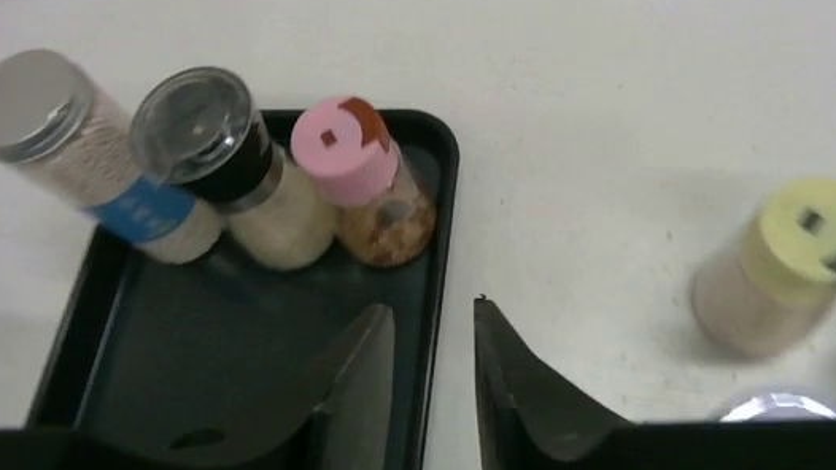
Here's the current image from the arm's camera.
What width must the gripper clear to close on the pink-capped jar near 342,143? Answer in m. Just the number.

0.044

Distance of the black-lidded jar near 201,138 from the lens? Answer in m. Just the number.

0.286

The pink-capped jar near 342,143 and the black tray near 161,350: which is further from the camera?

black tray

